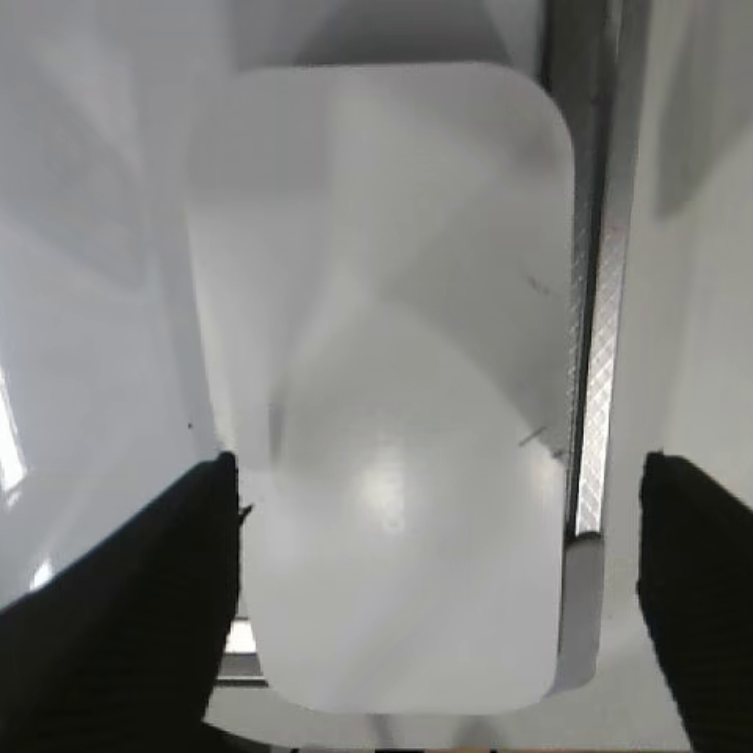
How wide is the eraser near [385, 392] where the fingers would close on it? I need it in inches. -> Roughly 2.8in.
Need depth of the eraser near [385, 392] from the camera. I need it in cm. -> Roughly 15.1cm.
